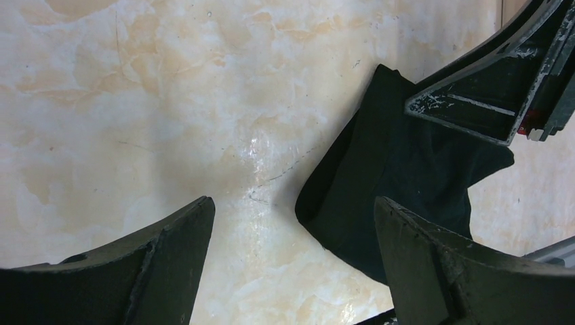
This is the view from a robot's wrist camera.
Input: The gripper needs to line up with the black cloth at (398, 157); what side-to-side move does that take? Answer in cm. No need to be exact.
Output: 10 cm to the right.
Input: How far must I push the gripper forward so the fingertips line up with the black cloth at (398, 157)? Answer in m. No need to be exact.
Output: Something like 0.09 m.
